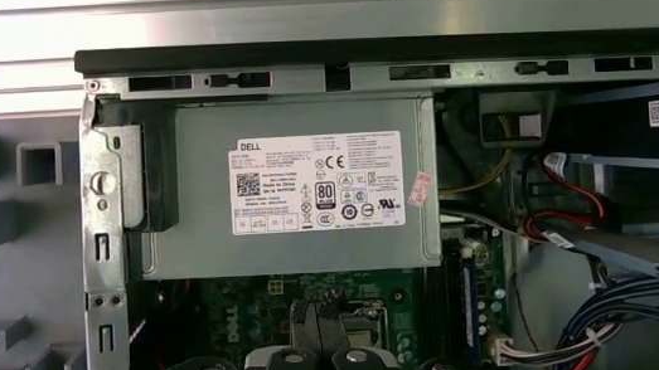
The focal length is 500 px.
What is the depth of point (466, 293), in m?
0.342
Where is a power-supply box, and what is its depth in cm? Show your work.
Position in the image: (286, 185)
Edges: (284, 102), (292, 272)
Span in the image = √((292 - 284)² + (272 - 102)²) = 170 px
True span ≈ 7.5 cm
Depth = focal length × true span / span in the image = 500 × 7.5 / 170 = 22.1 cm
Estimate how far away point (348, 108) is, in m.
0.222
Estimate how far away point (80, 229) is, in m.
0.370
